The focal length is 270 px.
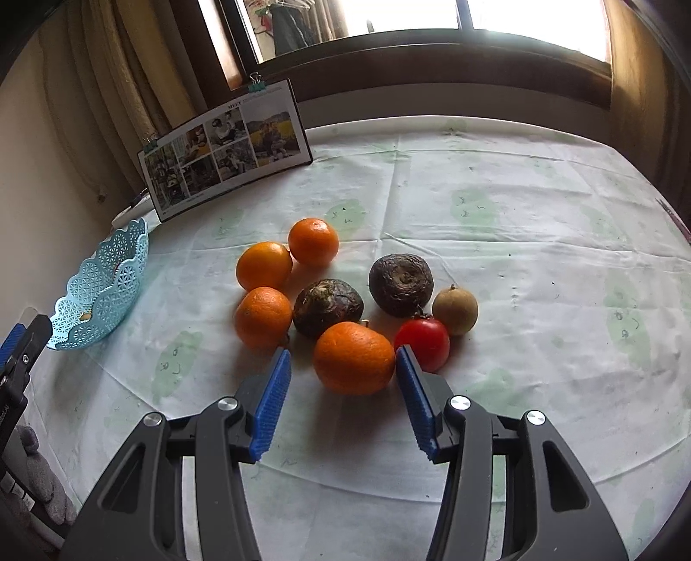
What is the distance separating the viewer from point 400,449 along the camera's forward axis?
0.351 ft

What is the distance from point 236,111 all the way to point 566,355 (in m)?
0.465

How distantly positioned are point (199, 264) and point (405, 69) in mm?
657

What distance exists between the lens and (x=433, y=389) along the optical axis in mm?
86

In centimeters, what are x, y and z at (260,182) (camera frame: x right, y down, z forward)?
(-12.4, -15.3, 36.2)

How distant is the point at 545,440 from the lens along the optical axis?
5.0 centimetres

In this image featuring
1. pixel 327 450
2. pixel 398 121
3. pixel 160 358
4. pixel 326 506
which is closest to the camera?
pixel 326 506

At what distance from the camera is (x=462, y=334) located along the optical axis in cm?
13.7

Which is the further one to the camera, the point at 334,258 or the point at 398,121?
the point at 398,121

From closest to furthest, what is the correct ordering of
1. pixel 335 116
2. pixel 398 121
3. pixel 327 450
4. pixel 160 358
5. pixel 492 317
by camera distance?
pixel 327 450 → pixel 492 317 → pixel 160 358 → pixel 398 121 → pixel 335 116

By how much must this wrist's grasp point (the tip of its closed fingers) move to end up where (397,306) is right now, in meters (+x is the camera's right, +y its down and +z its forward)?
(0.029, -0.024, 0.017)

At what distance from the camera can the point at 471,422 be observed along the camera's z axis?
6.4cm

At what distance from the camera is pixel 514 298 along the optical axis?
0.142 meters

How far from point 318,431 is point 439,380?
0.231ft

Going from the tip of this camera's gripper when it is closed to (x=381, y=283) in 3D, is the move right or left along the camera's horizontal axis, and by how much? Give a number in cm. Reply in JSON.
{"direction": "right", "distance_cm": 2.1}

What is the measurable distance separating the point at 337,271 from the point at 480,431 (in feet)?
0.497

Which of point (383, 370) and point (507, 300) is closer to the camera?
point (383, 370)

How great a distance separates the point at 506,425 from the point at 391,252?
14.8 centimetres

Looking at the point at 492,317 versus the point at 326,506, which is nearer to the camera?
the point at 326,506

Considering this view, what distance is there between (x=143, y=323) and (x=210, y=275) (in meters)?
0.093

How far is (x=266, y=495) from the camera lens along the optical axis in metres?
0.101

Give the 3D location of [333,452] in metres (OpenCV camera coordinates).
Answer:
(-0.005, 0.084, 0.113)

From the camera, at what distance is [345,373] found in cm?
11.3

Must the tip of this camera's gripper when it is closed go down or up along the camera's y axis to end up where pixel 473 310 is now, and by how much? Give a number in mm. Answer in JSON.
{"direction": "up", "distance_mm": 23}

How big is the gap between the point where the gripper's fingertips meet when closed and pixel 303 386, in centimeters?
3.4

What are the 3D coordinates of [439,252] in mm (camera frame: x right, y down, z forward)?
(70, -23, 184)

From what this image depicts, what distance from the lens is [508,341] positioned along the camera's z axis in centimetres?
12.6
